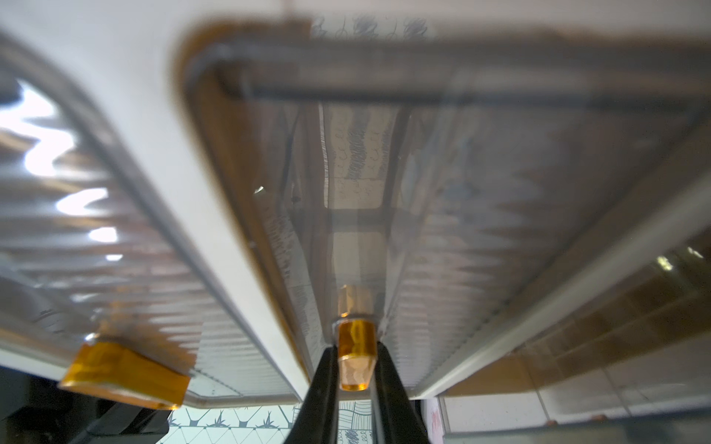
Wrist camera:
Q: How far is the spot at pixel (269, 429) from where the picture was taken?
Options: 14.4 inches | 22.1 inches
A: 22.1 inches
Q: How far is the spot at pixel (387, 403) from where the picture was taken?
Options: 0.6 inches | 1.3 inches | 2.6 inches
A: 2.6 inches
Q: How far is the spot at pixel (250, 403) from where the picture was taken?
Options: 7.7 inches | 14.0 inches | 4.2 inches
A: 7.7 inches
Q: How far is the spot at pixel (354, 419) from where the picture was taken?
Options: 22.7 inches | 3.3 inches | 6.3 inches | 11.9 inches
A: 22.7 inches
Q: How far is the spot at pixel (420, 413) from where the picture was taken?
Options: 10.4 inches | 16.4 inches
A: 16.4 inches
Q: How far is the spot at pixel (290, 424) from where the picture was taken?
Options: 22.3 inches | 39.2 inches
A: 22.3 inches
